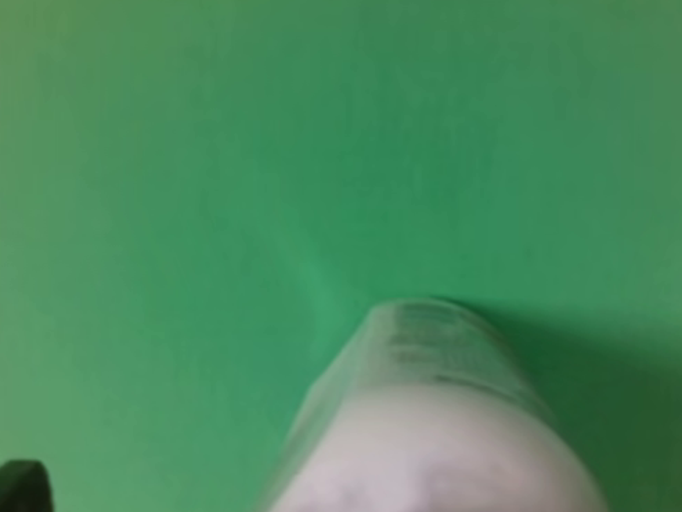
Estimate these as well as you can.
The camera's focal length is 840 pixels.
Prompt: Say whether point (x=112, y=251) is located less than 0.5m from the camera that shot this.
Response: Yep.

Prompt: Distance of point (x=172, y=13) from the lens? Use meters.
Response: It's about 0.242m away.

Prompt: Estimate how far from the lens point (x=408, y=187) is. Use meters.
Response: It's 0.239m away.

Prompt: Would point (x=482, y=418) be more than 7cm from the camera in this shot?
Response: Yep.

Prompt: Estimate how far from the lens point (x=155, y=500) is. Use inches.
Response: The camera is 9.9in from point (x=155, y=500).

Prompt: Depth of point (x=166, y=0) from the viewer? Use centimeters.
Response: Looks like 24.2cm.

